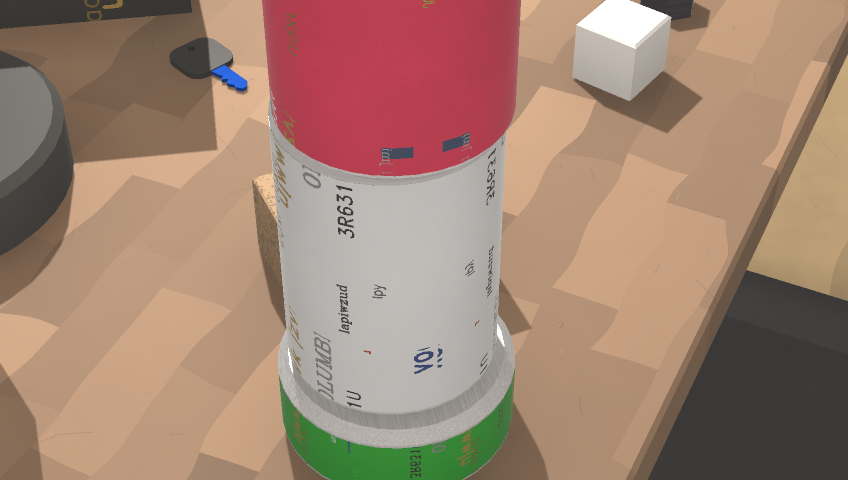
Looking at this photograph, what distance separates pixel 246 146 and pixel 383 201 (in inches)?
9.64

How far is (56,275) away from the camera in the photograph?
0.62 metres

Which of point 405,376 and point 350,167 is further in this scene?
point 405,376

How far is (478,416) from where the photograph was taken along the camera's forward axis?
520 mm

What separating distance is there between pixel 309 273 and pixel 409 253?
3.7 cm

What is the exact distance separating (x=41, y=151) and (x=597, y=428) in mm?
255

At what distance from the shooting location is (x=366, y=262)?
465 mm

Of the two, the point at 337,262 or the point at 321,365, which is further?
the point at 321,365

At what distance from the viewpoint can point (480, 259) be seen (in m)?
0.48

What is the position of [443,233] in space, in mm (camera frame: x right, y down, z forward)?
(6, -2, 462)

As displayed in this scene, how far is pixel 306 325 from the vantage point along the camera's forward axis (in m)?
0.50

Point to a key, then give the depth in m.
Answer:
[207,62], 0.724 m

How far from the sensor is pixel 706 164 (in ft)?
2.20

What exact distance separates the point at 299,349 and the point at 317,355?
0.01m

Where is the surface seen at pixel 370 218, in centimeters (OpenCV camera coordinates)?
(-1.6, -0.6, 45.3)

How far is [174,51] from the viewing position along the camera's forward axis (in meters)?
0.73

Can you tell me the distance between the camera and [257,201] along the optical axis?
1.998ft

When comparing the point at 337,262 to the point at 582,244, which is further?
the point at 582,244

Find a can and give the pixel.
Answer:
(389,279)
